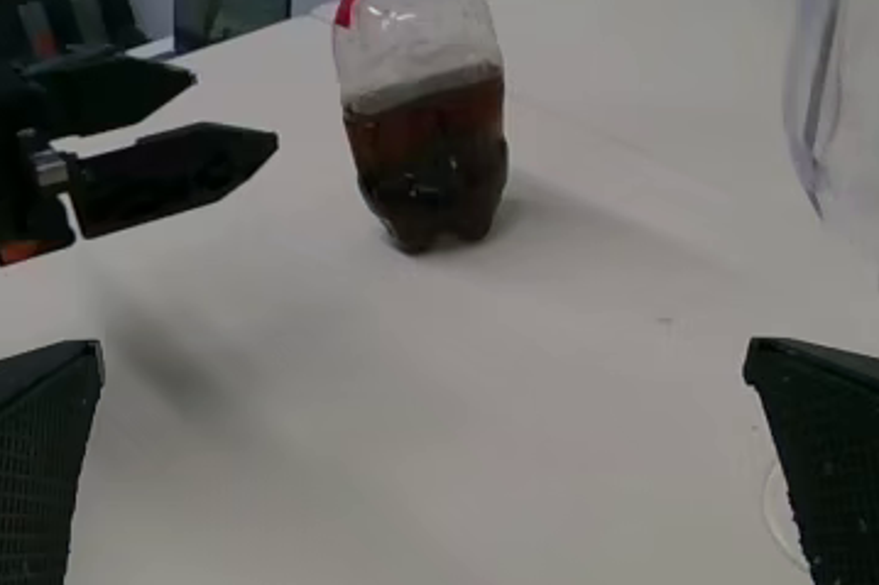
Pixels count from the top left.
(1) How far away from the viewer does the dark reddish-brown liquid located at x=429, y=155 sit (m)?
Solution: The distance between the lens and the dark reddish-brown liquid located at x=429, y=155 is 0.394 meters.
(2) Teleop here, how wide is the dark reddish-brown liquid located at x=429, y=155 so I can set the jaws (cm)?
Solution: The dark reddish-brown liquid located at x=429, y=155 is approximately 6.5 centimeters in width.
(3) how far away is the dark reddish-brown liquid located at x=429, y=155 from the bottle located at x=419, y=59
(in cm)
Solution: The distance of the bottle located at x=419, y=59 from the dark reddish-brown liquid located at x=429, y=155 is about 3.9 centimeters.
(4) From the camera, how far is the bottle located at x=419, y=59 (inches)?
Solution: The distance from the camera to the bottle located at x=419, y=59 is 15.0 inches.
